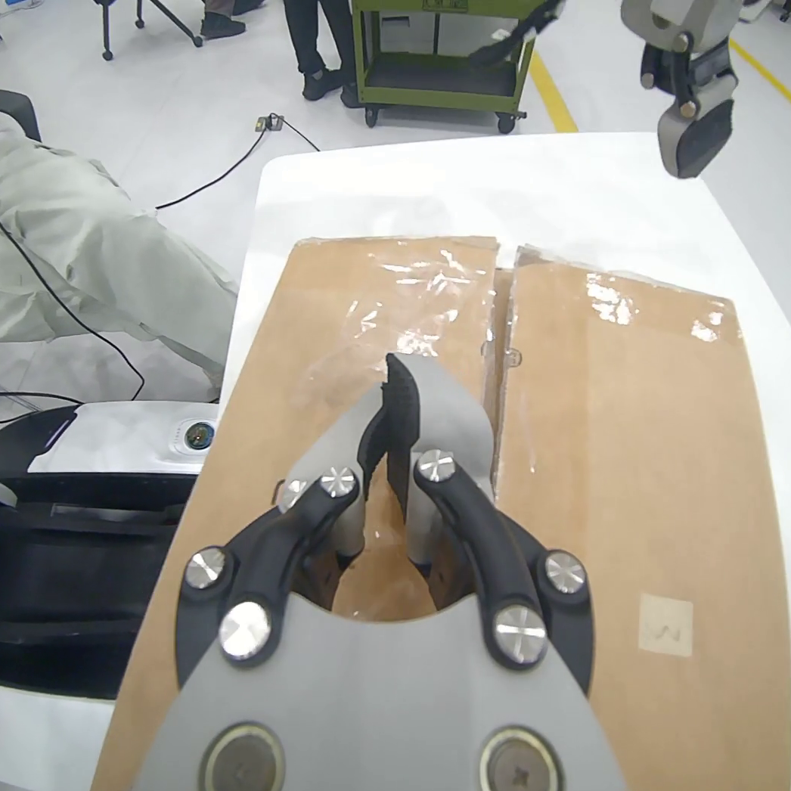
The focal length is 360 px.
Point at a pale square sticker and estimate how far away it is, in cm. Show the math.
Pixel: (667, 625)
Endpoints: (664, 653), (668, 598)
Span in pixels = √((668 − 664)² + (653 − 598)²) = 55 px
True span ≈ 1.9 cm
Distance = focal length × true span ÷ span in pixels = 360 × 1.9 ÷ 55 = 12.4 cm
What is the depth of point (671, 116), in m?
0.185
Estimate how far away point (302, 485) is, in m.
0.085
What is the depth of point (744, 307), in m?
0.353
